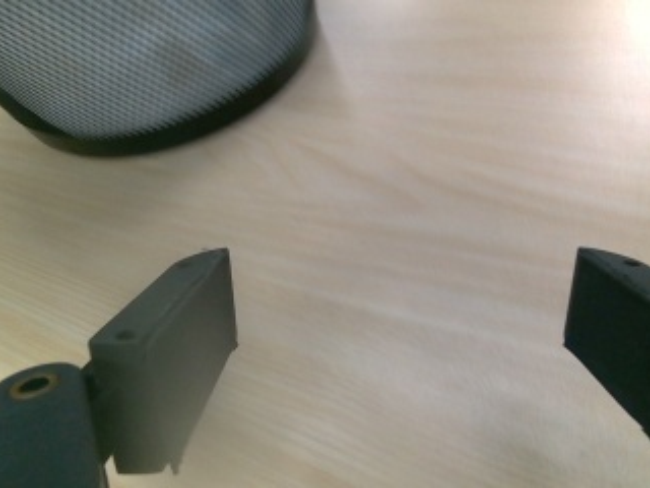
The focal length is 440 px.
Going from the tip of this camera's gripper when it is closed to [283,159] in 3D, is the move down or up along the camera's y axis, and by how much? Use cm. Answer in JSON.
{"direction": "up", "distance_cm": 4.7}

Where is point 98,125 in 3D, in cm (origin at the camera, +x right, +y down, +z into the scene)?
(-11.0, -5.8, 22.5)

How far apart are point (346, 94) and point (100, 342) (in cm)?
19.8

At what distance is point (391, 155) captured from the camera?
20.5 centimetres

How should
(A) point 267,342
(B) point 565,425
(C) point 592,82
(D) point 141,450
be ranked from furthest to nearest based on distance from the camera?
(C) point 592,82 > (A) point 267,342 > (B) point 565,425 > (D) point 141,450

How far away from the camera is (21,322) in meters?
0.194

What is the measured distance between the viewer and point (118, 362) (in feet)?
0.220

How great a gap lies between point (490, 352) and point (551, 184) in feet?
0.264

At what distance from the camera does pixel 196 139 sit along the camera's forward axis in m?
0.237

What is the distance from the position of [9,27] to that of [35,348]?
0.423ft

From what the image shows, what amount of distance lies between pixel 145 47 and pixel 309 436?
0.571ft

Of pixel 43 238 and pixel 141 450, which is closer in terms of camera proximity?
pixel 141 450

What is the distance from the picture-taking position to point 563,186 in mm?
178

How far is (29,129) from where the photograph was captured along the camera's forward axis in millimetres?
244

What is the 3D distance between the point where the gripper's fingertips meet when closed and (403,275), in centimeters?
6.0

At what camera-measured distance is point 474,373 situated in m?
0.145

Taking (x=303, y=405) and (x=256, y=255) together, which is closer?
(x=303, y=405)

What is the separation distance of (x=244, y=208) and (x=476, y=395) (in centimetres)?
12.5

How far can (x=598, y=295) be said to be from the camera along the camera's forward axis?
0.083 m

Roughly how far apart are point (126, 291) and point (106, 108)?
0.297ft

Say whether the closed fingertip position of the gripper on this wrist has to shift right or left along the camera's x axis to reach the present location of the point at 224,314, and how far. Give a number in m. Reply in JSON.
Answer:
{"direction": "left", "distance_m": 0.039}

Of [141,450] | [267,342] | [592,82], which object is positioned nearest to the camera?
[141,450]

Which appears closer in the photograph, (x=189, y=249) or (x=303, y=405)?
(x=303, y=405)

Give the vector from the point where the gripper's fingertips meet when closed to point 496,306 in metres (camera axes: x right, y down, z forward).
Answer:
(0.044, 0.016, 0.044)

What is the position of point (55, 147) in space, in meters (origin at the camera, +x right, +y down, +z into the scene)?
(-0.145, -0.053, 0.251)

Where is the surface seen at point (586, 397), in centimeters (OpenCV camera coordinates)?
(8.3, 4.9, 13.3)

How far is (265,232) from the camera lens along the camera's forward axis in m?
0.194
